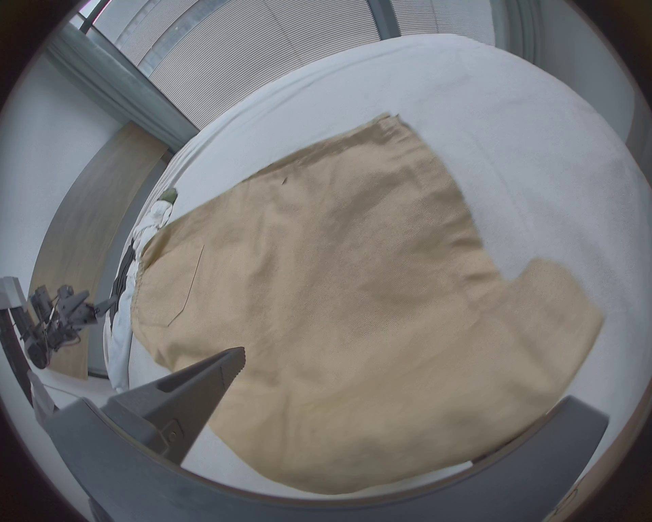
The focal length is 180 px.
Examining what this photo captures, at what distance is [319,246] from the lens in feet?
0.424

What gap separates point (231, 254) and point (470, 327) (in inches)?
7.60

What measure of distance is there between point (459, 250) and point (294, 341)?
11.4 centimetres

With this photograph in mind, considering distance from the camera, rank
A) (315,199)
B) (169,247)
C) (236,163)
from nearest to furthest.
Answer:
(315,199)
(169,247)
(236,163)

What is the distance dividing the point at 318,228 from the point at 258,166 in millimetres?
177

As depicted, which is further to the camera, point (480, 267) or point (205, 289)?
point (205, 289)

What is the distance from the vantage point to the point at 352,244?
0.114 meters

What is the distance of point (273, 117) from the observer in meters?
0.303

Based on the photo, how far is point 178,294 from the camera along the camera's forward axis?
0.543 ft

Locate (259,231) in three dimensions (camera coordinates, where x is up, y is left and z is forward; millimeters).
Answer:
(30, 64, 163)

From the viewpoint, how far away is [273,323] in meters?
0.119

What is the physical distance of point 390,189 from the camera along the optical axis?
113 millimetres

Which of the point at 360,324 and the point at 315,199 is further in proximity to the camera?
the point at 315,199

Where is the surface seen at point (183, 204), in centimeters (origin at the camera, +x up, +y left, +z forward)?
(13.7, 33.8, 33.7)

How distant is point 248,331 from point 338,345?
7.0cm

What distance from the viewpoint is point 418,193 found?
0.104m

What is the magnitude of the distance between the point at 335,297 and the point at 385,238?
48 mm

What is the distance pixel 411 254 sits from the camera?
0.094 m

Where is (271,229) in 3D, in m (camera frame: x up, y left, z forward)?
(0.030, 0.050, 0.158)

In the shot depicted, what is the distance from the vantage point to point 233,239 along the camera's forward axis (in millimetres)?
167

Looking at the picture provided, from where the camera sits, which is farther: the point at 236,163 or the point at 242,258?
the point at 236,163

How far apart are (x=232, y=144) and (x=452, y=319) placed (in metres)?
0.492

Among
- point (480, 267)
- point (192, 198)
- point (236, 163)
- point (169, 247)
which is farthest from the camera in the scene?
point (192, 198)
